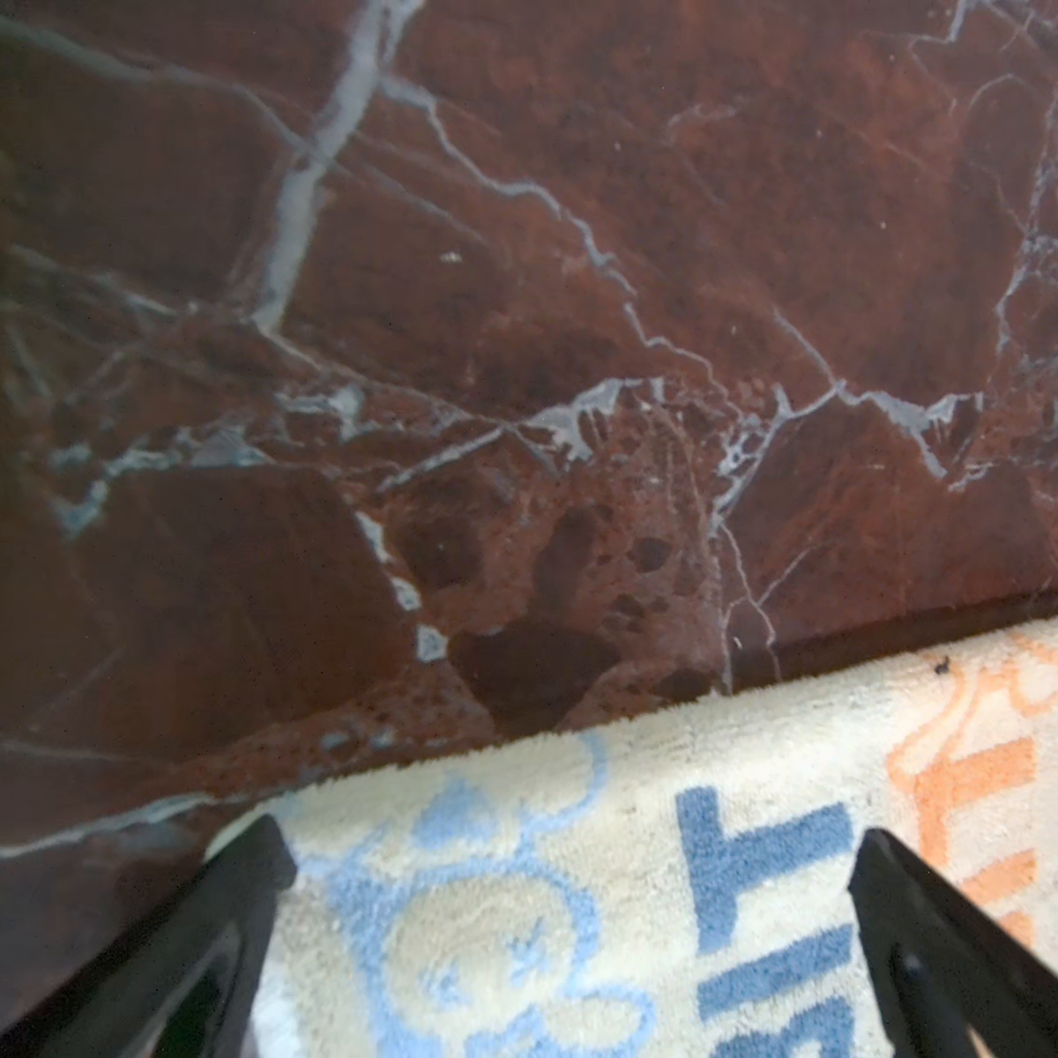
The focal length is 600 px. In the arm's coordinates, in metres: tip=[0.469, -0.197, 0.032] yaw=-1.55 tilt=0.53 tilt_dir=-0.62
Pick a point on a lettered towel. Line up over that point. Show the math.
Lettered towel: pixel (591, 890)
Going straight down, the gripper lands at: (527, 819)
Gap right in the image ≈ 0.013 m
Gap up in the image ≈ -0.015 m
Image right, in the arm's axes = (cos(yaw), sin(yaw)) = (cos(-1.55), sin(-1.55)) = (0.021, -1.000)
Image up, in the arm's axes = (-sin(yaw), cos(yaw)) = (1.000, 0.021)
Move = gap right * image right + gap up * image up = 0.013 * (0.021, -1.000) + (-0.015) * (1.000, 0.021) = (-0.015, -0.013) m
Target = tip + move = (0.469, -0.197) + (-0.015, -0.013) = (0.454, -0.210) m
Length of the move = sqrt((-0.015)^2 + (-0.013)^2) = 0.01985 m
Lined up before moving (within 0.02 m)? 0.01985 < 0.02, so yes
